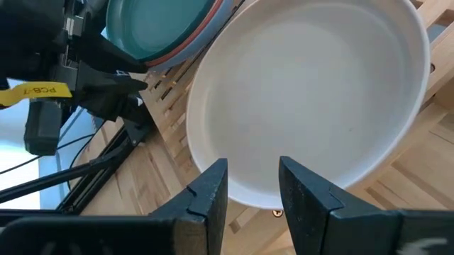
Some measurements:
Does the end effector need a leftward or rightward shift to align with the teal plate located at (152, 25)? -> left
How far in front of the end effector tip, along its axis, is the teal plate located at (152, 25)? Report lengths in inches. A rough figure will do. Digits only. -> 9
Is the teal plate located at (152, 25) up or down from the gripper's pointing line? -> up
